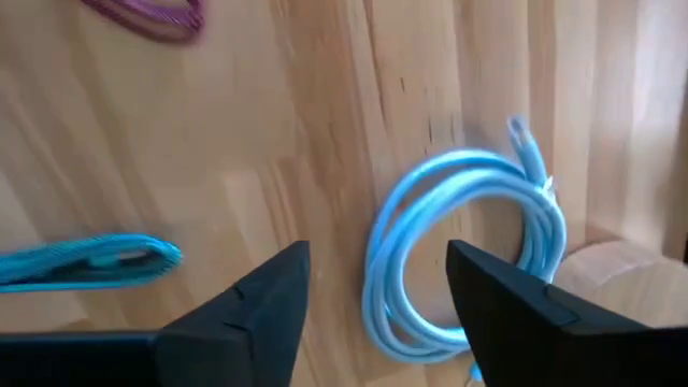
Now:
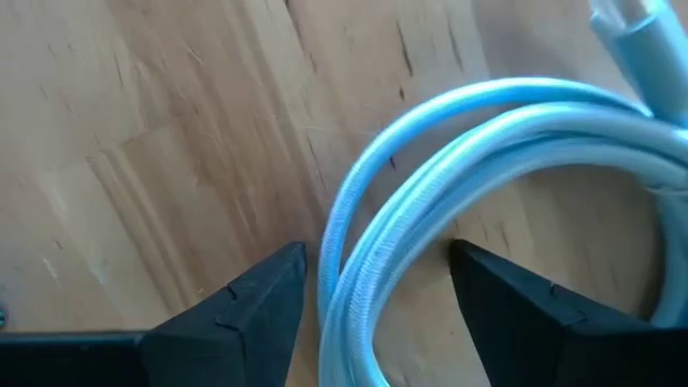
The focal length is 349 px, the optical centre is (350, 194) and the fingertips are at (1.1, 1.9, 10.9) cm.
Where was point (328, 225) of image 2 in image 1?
[379, 215]
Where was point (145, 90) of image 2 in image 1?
[299, 135]
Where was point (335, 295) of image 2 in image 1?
[379, 252]
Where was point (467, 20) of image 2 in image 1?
[459, 116]
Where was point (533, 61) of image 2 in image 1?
[483, 141]
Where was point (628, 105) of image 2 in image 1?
[519, 169]
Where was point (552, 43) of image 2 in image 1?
[491, 134]
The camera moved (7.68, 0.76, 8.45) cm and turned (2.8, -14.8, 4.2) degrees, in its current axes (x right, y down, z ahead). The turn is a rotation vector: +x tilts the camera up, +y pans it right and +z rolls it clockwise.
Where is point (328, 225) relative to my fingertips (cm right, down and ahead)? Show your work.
In image 1: (379, 215)
Lens distortion: small
Corrected for the turn = (379, 215) rotated by (-2.8, 14.8, -4.2) degrees = (476, 228)
Shift in x = 476 − 328 = 148 px
Pixels from centre = 476 − 350 = 126 px
Depth = (focal length × move right − pixels from centre × move ahead) ÷ shift = (349 × 7.68 − 126 × 8.45) ÷ 148 = (2680.32 − 1064.7) ÷ 148 = 1615.62 ÷ 148 = 10.9 cm
Right of the camera = (x − centre x) × depth ÷ focal length = (328 − 350) × 10.9 ÷ 349 = -0.7 cm
Down from the camera = (y − centre y) × depth ÷ focal length = (225 − 194) × 10.9 ÷ 349 = 1.0 cm
From the fingertips = (right, down, depth) − fingertips = (-0.7, 1.0, 10.9) − (1.1, 1.9, 10.9) = (-1.8, -0.9, 0.0) cm
If I closed now, would that point be between the fingertips? yes
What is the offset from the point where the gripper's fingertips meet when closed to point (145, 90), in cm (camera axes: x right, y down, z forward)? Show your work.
In image 1: (299, 135)
Lens distortion: small
Corrected for the turn = (299, 135) rotated by (-2.8, 14.8, -4.2) degrees = (386, 153)
Shift in x = 386 − 145 = 241 px
Pixels from centre = 386 − 350 = 36 px
Depth = (focal length × move right − pixels from centre × move ahead) ÷ shift = (349 × 7.68 − 36 × 8.45) ÷ 241 = (2680.32 − 304.2) ÷ 241 = 2376.12 ÷ 241 = 9.9 cm
Right of the camera = (x − centre x) × depth ÷ focal length = (145 − 350) × 9.9 ÷ 349 = -5.8 cm
Down from the camera = (y − centre y) × depth ÷ focal length = (90 − 194) × 9.9 ÷ 349 = -3.0 cm
From the fingertips = (right, down, depth) − fingertips = (-5.8, -3.0, 9.9) − (1.1, 1.9, 10.9) = (-6.9, -4.9, -1.0) cm
If I closed now, would that point be between the fingertips? no
